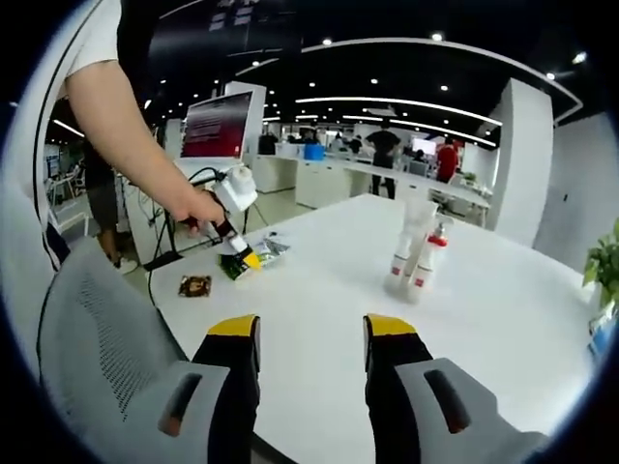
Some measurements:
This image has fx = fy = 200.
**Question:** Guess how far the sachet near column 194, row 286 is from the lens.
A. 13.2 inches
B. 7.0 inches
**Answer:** A

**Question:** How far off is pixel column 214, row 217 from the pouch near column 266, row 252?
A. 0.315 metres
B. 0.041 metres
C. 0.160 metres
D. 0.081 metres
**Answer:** C

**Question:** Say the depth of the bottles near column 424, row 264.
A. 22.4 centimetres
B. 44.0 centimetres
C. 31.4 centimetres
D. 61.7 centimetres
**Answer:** C

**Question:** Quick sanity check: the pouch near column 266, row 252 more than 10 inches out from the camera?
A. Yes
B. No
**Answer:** A

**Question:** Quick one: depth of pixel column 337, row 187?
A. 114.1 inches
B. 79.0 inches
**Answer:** A

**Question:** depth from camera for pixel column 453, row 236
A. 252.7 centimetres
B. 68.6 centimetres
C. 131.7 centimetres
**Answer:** B

